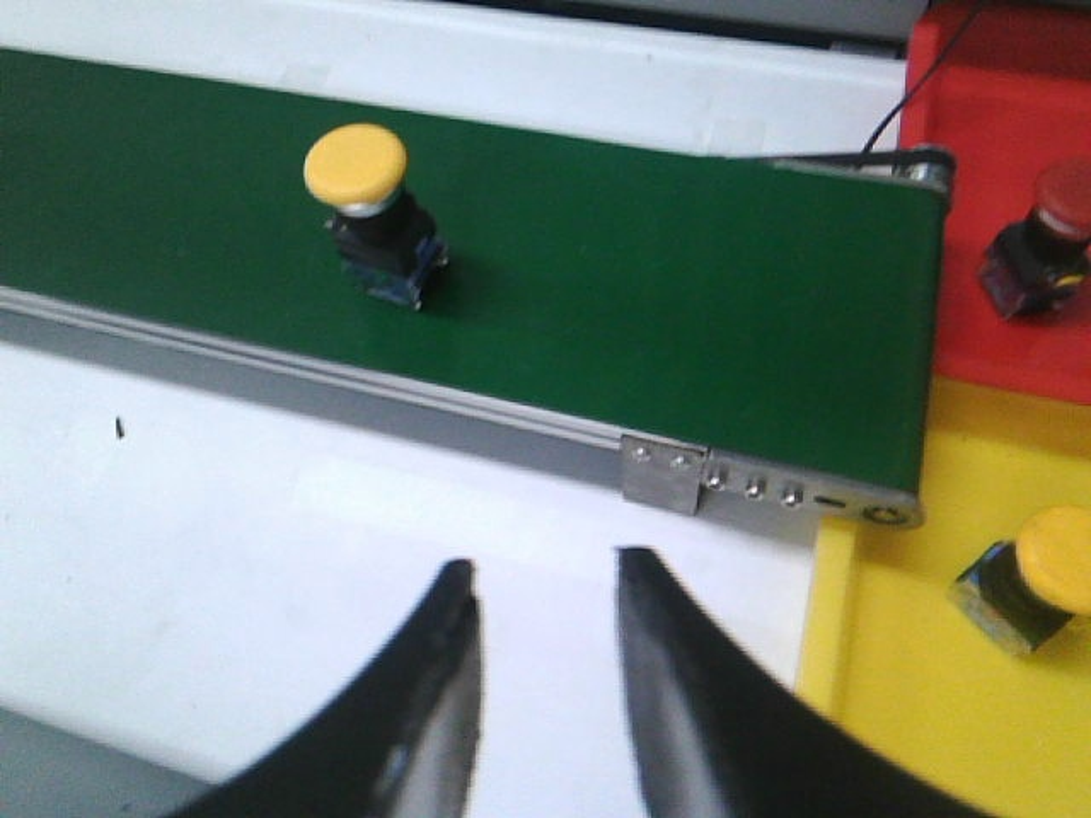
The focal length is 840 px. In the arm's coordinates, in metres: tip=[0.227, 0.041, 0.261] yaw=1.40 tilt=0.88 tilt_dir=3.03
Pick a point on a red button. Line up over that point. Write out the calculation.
Red button: at (1044, 237)
Spot straight below the gripper: (610, 783)
Gap right in the picture ≈ 0.203 m
Gap up in the picture ≈ 0.208 m
Picture right, in the arm's axes = (cos(yaw), sin(yaw)) = (cos(1.40), sin(1.40)) = (0.170, 0.985)
Picture up, in the arm's axes = (-sin(yaw), cos(yaw)) = (-0.985, 0.170)
Move = gap right * picture right + gap up * picture up = 0.203 * (0.170, 0.985) + 0.208 * (-0.985, 0.170) = (-0.170, 0.235) m
New position = tip + move = (0.227, 0.041) + (-0.170, 0.235) = (0.057, 0.276) m
Length of the move = sqrt((-0.170)^2 + 0.235^2) = 0.290 m
Lined up before the move (within 0.02 m)? 0.290 >= 0.02, so no
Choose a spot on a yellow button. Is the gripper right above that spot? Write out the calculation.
Yellow button: at (1030, 588)
Spot straight below the gripper: (610, 783)
Gap right in the picture ≈ 0.151 m
Gap up in the picture ≈ 0.053 m
Picture right, in the arm's axes = (cos(yaw), sin(yaw)) = (cos(1.40), sin(1.40)) = (0.170, 0.985)
Picture up, in the arm's axes = (-sin(yaw), cos(yaw)) = (-0.985, 0.170)
Move = gap right * picture right + gap up * picture up = 0.151 * (0.170, 0.985) + 0.053 * (-0.985, 0.170) = (-0.027, 0.158) m
New position = tip + move = (0.227, 0.041) + (-0.027, 0.158) = (0.200, 0.199) m
Length of the move = sqrt((-0.027)^2 + 0.158^2) = 0.160 m
Lined up (within 0.02 m)? 0.160 >= 0.02, so no
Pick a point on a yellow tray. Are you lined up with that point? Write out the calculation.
Yellow tray: at (904, 714)
Spot straight below the gripper: (610, 783)
Gap right in the picture ≈ 0.117 m
Gap up in the picture ≈ 0.022 m
Picture right, in the arm's axes = (cos(yaw), sin(yaw)) = (cos(1.40), sin(1.40)) = (0.170, 0.985)
Picture up, in the arm's axes = (-sin(yaw), cos(yaw)) = (-0.985, 0.170)
Move = gap right * picture right + gap up * picture up = 0.117 * (0.170, 0.985) + 0.022 * (-0.985, 0.170) = (-0.002, 0.119) m
New position = tip + move = (0.227, 0.041) + (-0.002, 0.119) = (0.225, 0.160) m
Length of the move = sqrt((-0.002)^2 + 0.119^2) = 0.119 m
Lined up (within 0.02 m)? 0.119 >= 0.02, so no
